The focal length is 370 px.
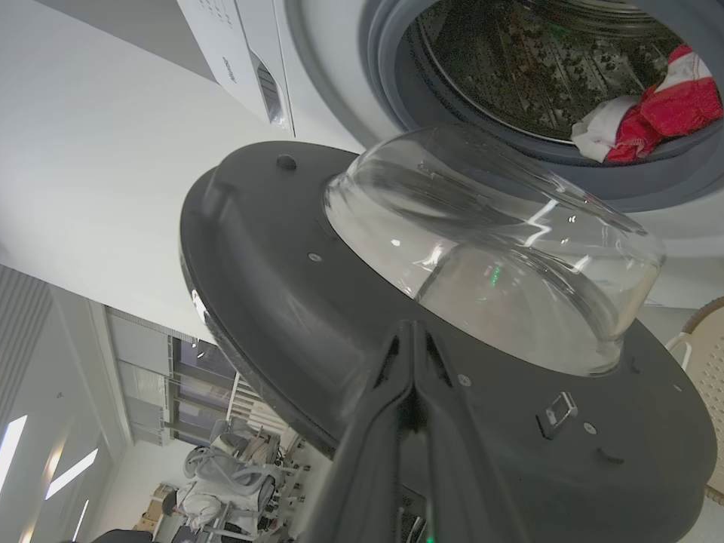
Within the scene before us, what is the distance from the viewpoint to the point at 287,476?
127.77 inches

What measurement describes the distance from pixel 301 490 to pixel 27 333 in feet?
8.24

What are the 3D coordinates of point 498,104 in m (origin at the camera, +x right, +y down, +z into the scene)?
(0.158, -0.194, 0.429)

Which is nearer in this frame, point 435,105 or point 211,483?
point 435,105

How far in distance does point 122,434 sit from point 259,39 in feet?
19.27

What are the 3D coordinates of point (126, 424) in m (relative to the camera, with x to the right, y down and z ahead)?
(-3.040, 1.989, 4.924)

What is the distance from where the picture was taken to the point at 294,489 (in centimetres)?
320.0

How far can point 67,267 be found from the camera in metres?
2.20

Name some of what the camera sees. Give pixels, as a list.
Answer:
- steel drum (524, 67)

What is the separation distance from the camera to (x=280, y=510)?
10.020ft

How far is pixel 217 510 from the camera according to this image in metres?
2.71

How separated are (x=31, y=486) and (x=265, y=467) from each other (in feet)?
7.67

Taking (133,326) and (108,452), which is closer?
(133,326)

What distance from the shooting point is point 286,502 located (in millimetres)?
3111

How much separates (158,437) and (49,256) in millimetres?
3889

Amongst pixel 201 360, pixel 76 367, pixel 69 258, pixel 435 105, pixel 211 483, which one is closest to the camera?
pixel 435 105

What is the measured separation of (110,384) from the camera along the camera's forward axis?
4322mm

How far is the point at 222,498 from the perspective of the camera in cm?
277.1
